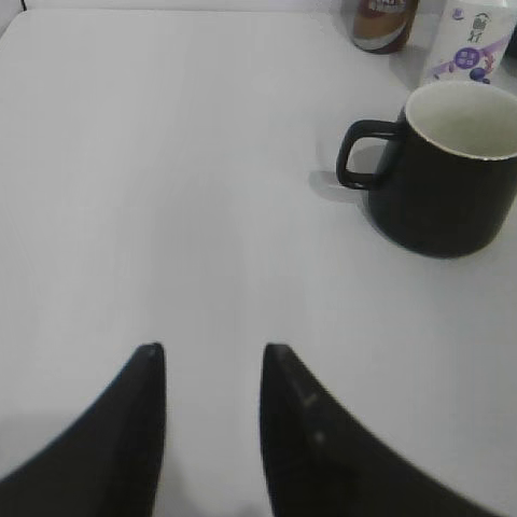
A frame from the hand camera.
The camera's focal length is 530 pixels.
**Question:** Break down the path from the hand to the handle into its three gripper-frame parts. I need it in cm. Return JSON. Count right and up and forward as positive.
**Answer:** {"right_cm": 11.6, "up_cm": 1.5, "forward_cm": 25.1}

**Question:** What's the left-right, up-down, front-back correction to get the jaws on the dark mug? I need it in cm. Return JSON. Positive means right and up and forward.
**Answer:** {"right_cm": 18.2, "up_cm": 0.4, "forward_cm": 27.7}

